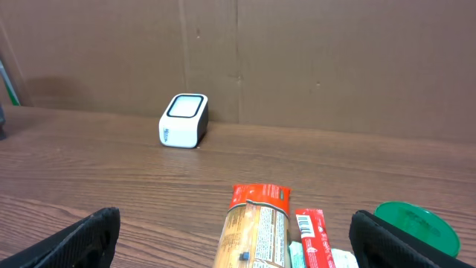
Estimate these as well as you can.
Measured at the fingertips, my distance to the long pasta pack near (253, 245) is 185 millimeters.
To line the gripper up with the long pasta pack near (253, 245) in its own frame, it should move 19 millimeters to the right and 146 millimeters down.
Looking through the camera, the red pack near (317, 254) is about 242 millimeters away.
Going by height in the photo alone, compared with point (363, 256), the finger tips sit higher.
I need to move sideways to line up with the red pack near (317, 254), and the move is 82 millimeters to the right.
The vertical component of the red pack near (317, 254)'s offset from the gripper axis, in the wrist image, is 140 millimeters down.
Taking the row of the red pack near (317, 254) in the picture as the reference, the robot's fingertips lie above it.
